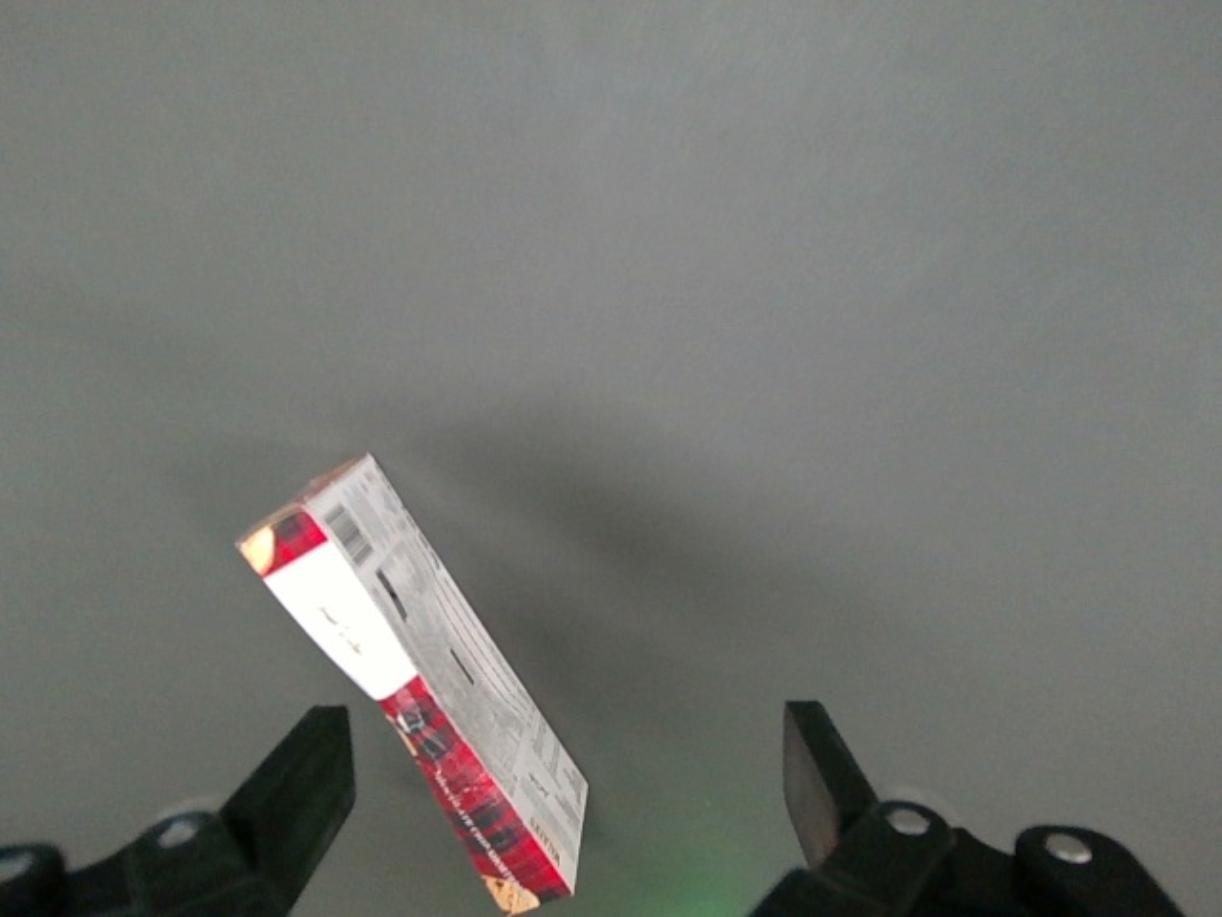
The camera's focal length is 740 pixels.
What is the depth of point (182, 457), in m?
0.406
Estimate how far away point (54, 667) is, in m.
0.455
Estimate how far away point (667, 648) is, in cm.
41.8
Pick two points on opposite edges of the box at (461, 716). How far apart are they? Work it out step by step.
Actual size ≈ 23.6 cm
Edges: (300, 496), (575, 872)
Apparent size = √((575 - 300)² + (872 - 496)²) = 466 px
